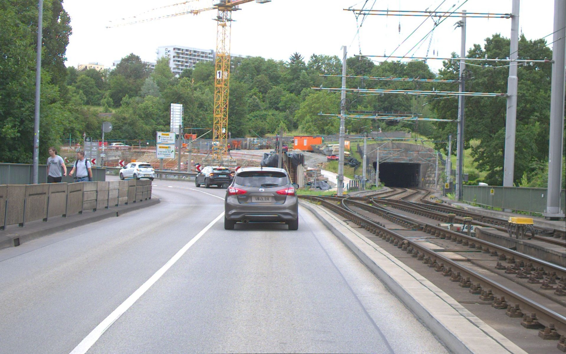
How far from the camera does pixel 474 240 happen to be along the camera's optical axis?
21.3 m

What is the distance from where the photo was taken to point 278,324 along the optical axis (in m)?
9.65

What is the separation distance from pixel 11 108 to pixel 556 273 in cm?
2114

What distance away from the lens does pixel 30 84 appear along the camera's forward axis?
3223 centimetres

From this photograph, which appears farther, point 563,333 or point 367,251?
point 367,251

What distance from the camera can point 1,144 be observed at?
3203cm

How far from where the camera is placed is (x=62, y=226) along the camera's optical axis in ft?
70.2

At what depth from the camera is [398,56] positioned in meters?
31.3

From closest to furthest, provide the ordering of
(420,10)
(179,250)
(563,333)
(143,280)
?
1. (563,333)
2. (143,280)
3. (179,250)
4. (420,10)

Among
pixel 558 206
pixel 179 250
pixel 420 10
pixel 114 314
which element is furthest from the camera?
pixel 420 10

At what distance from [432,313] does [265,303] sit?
6.53 feet

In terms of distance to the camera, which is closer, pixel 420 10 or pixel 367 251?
pixel 367 251

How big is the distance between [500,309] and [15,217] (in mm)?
10585

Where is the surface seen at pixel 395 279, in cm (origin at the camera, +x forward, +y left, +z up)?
(1287, -146, -134)

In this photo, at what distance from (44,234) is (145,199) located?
18.0 meters

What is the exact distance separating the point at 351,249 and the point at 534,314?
8.49m

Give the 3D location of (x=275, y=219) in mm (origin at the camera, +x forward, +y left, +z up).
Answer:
(23082, 139, -1049)

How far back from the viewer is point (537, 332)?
968 centimetres

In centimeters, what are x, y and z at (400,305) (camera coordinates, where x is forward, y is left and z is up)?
(1119, -132, -145)

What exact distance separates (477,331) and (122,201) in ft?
79.5

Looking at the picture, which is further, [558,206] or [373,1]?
[373,1]

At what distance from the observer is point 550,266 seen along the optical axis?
15.3 metres

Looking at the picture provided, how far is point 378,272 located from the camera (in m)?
14.6
